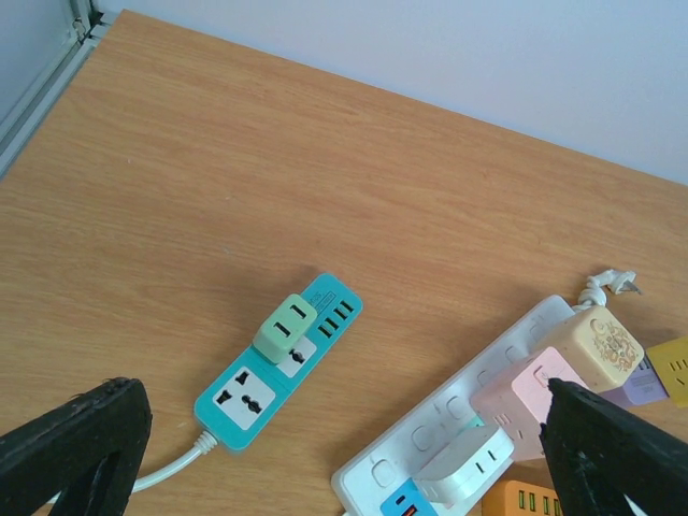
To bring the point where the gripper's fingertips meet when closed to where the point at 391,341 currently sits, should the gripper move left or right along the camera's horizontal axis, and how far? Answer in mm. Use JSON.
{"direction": "right", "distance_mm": 47}

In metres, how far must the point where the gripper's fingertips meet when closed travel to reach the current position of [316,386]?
0.268

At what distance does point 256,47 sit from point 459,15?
0.258 meters

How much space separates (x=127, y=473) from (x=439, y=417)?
29.0 centimetres

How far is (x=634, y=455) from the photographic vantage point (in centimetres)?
6.5

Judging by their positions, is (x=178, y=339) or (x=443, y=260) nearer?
(x=178, y=339)

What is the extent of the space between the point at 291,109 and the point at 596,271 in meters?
0.423

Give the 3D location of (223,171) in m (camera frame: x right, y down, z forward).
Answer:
(-0.121, -0.086, 0.434)

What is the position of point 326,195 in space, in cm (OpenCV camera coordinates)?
(-1.6, -6.5, 45.7)

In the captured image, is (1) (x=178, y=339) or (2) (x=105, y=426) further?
(1) (x=178, y=339)

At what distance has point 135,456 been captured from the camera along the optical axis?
9.1 centimetres

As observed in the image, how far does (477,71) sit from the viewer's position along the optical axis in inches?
21.58

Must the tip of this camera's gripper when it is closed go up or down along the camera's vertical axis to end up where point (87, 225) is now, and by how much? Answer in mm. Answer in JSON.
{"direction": "up", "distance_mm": 60}

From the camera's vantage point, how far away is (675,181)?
0.676 m

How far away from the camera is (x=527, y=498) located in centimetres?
32.2

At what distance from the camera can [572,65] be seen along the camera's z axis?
527mm

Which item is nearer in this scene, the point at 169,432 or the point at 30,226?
the point at 169,432

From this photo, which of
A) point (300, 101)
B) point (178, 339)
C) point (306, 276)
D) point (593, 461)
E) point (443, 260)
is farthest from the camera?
point (300, 101)

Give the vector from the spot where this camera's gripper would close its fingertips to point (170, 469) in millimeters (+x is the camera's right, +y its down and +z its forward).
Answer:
(-117, 113, 189)

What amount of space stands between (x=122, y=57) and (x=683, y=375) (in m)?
0.672

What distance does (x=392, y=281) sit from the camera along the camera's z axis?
16.76 inches

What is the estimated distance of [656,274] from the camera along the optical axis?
54.5 cm

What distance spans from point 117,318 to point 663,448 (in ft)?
1.162

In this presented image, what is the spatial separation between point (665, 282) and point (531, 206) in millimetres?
202

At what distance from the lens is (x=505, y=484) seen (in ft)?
1.063

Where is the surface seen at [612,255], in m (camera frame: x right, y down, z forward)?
(0.352, 0.001, 0.540)

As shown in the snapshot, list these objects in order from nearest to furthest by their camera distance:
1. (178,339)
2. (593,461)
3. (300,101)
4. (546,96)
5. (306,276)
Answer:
1. (593,461)
2. (178,339)
3. (306,276)
4. (300,101)
5. (546,96)
